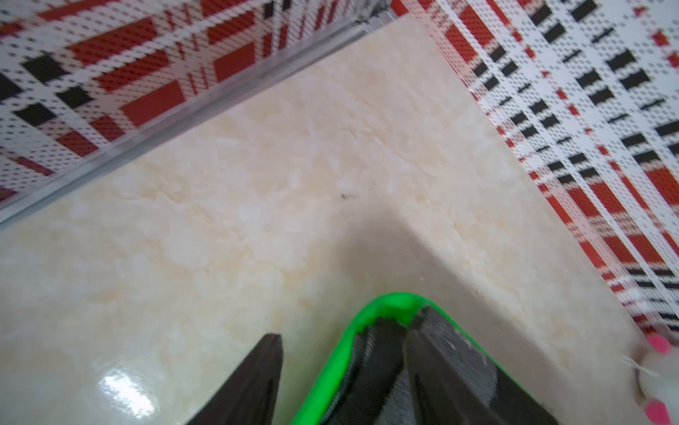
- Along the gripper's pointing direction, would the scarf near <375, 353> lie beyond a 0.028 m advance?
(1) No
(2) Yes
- 2
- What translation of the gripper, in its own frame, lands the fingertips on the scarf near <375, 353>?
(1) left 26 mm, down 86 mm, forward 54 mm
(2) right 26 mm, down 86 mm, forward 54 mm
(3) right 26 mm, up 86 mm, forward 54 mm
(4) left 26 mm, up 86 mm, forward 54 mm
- 2
